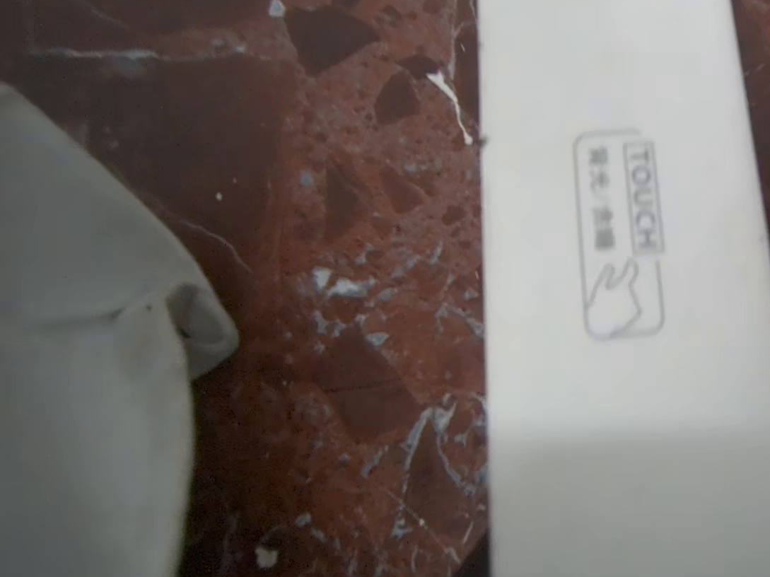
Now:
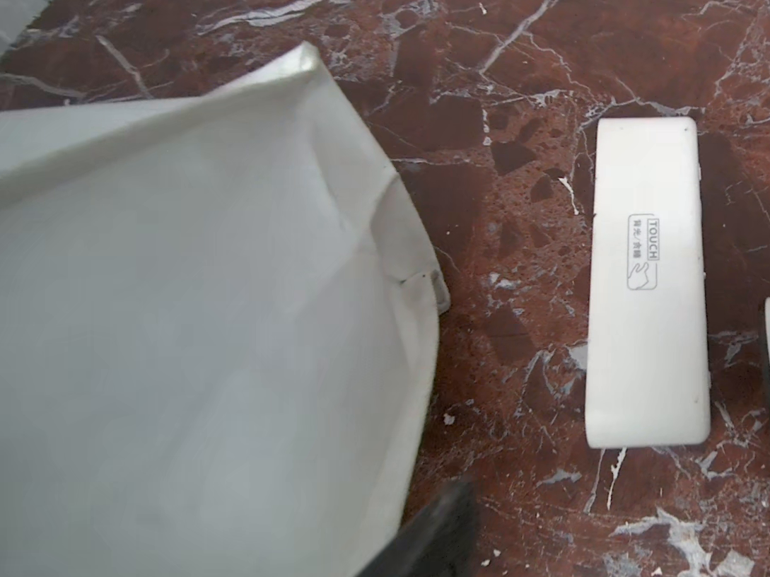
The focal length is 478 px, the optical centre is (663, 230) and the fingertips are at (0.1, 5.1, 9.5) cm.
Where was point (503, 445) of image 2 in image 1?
out of view
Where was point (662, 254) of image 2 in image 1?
[669, 236]
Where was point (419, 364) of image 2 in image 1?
[148, 515]
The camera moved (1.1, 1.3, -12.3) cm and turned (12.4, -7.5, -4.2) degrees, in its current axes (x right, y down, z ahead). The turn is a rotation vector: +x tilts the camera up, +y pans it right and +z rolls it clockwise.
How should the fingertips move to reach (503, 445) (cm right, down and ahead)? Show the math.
Match in image 1: out of view, so can't triangulate
Depth by eye: about 24.1 cm
Right of the camera: about -8.0 cm
Down from the camera: about 10.1 cm
From the fingertips = (right, down, depth) - fingertips = (-8.0, 10.1, 24.1) - (0.1, 5.1, 9.5) = (-8.1, 5.0, 14.6) cm
Between the fingers? no
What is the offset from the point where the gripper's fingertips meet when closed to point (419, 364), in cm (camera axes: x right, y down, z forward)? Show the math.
Match in image 1: (148, 515)
Lens distortion: small
Corrected for the turn = (148, 515) rotated by (-12.4, 7.5, 4.2) degrees = (183, 585)
Disparity in x = 183 - 419 = -236 px
Pixels from centre = 183 - 663 = -480 px
Depth = (focal length * move right - pixels from centre * move ahead) / disparity = (478 * 1.1 - (-480) * (-12.3)) / (-236) = (525.8 - 5904) / (-236) = -5378.2 / (-236) = 22.8 cm
Right of the camera: about -11.6 cm
Down from the camera: about 6.0 cm
From the fingertips = (right, down, depth) - fingertips = (-11.6, 6.0, 22.8) - (0.1, 5.1, 9.5) = (-11.7, 0.9, 13.3) cm
Between the fingers? no
